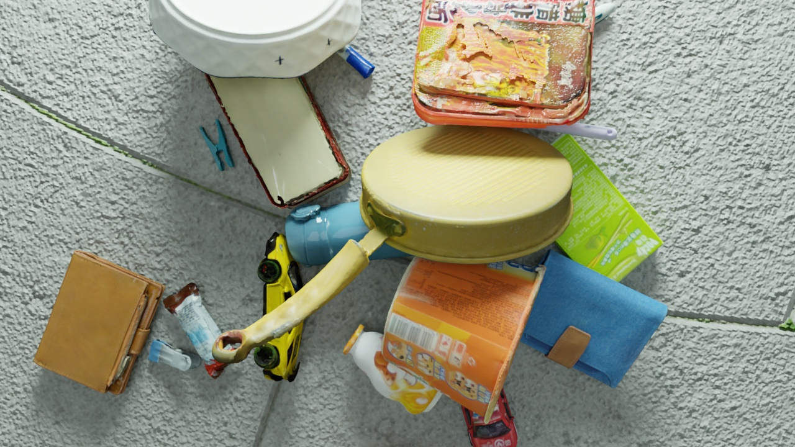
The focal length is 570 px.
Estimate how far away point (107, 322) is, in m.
0.605
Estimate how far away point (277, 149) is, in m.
0.545
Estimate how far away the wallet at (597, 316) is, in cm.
58.8
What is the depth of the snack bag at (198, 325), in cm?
61.9
